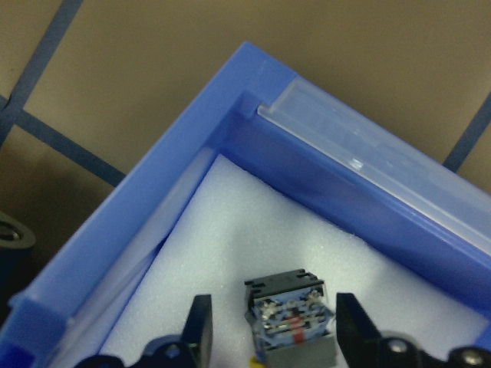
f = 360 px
What lateral offset do the fingertips have to make up to be aligned with the blue bin at (259, 115) (meters)?

0.007 meters left to line up with the blue bin at (259, 115).

